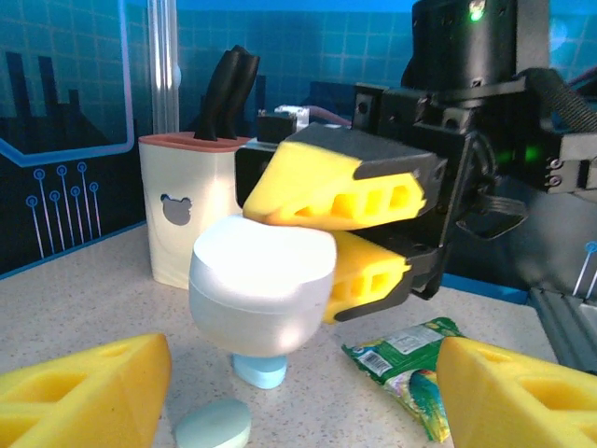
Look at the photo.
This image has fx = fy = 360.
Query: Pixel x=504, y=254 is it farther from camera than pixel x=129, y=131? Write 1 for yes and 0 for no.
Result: 0
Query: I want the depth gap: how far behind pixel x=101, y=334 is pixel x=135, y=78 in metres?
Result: 0.280 metres
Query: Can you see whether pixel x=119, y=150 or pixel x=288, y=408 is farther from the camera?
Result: Pixel x=119, y=150
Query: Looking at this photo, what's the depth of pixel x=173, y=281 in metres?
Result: 0.510 metres
